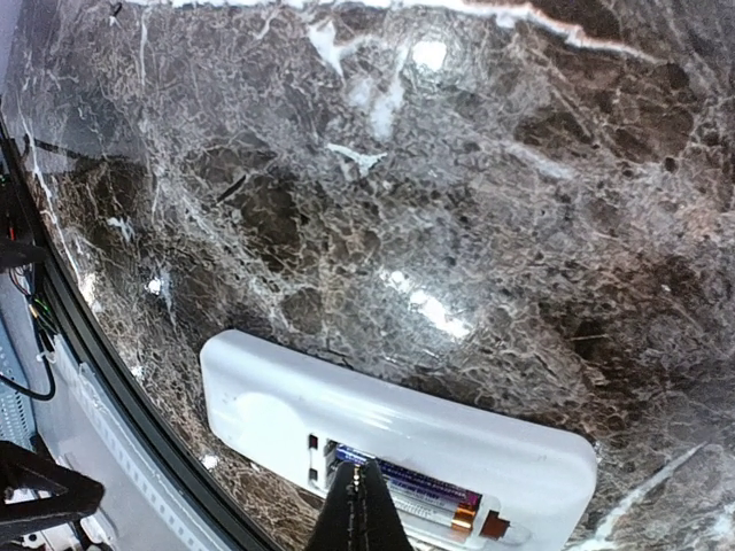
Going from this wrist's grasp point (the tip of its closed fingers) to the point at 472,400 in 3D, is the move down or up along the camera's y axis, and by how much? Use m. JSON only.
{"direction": "up", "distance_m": 0.018}

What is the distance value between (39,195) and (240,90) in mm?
255

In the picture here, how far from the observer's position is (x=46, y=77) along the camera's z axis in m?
0.212

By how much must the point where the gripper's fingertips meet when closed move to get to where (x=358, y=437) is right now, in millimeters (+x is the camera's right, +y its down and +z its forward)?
(0, -9, 6)

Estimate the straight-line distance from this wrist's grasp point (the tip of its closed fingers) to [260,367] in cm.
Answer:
4.5

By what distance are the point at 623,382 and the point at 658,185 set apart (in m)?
0.048

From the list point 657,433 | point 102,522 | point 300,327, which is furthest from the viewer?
point 102,522

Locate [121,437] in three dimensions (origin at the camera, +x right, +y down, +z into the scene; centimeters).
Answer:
(-17.4, 11.9, 23.7)

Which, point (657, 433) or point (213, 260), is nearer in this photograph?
point (657, 433)

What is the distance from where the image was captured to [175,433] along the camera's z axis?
0.633ft

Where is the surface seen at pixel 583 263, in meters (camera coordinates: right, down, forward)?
(0.052, -0.003, 0.081)

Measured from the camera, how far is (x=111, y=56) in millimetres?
157

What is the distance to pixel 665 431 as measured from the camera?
0.075 metres

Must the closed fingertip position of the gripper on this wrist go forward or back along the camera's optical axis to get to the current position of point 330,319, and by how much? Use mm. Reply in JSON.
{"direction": "forward", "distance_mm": 26}

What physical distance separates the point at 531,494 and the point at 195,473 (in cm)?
18.8

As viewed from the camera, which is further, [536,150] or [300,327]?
[300,327]

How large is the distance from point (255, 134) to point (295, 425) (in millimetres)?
91

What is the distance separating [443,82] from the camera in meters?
0.087

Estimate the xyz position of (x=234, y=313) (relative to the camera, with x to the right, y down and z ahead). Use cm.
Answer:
(-4.6, 1.4, 14.1)

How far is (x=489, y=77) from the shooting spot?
0.082m

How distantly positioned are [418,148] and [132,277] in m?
0.157

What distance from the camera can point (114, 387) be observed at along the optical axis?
0.226 meters

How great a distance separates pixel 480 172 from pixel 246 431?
10.7 cm

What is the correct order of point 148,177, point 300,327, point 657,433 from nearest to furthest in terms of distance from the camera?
point 657,433
point 300,327
point 148,177

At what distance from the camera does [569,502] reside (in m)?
0.074

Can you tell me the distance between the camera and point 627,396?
8.0cm
